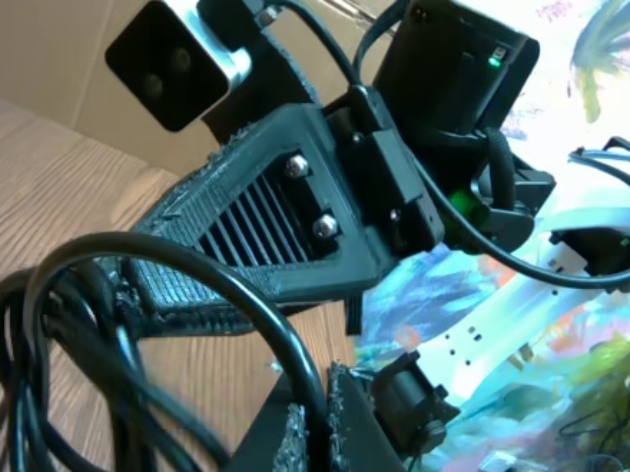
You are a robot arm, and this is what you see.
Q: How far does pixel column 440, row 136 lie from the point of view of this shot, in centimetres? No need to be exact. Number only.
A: 21
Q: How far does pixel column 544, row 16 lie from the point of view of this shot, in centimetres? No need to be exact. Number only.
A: 87
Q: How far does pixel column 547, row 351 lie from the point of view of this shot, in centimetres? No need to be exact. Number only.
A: 129
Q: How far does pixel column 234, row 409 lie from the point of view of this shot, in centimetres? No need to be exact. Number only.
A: 55
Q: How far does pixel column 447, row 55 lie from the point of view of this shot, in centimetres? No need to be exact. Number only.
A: 20
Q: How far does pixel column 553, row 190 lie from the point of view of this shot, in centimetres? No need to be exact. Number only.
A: 28
